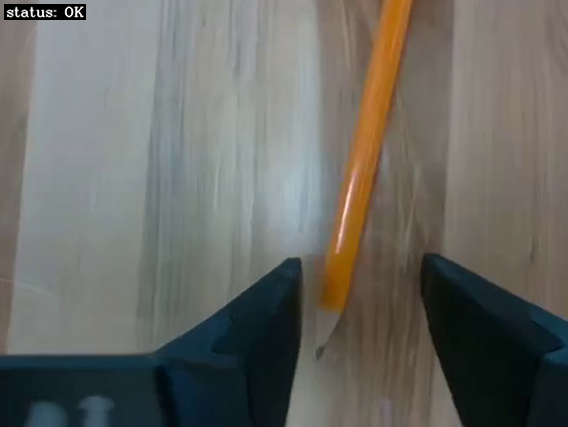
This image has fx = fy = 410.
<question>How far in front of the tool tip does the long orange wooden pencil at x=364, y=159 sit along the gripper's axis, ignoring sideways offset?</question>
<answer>About 13 mm.</answer>
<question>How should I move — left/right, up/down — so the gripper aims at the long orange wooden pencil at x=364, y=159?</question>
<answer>Go 1 mm right and 28 mm up.</answer>
